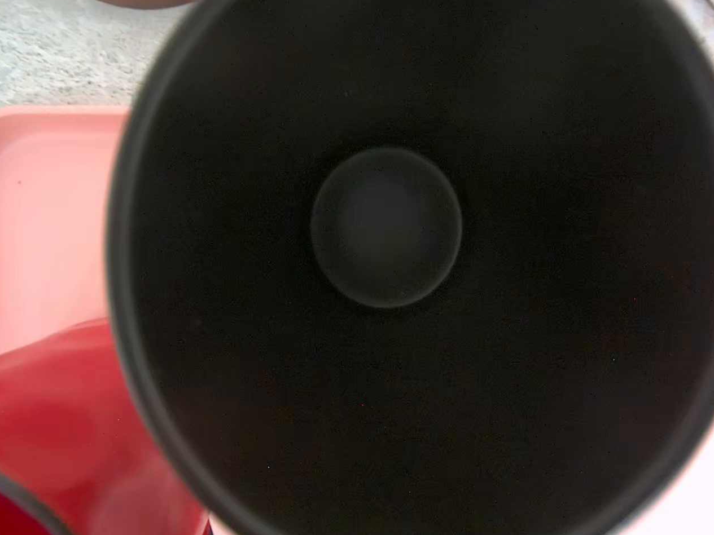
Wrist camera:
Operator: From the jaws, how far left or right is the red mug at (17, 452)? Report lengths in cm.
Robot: 6.7 cm left.
